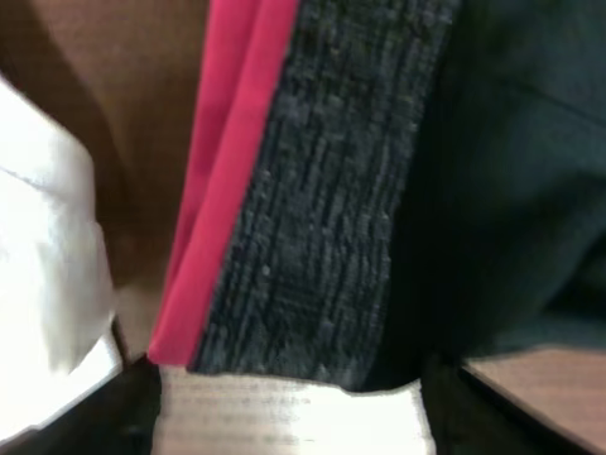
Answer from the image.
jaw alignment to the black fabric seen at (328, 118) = 0.9 cm to the right, then 5.4 cm up
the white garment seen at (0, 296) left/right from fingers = 6.2 cm to the left
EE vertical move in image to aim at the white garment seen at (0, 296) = Up
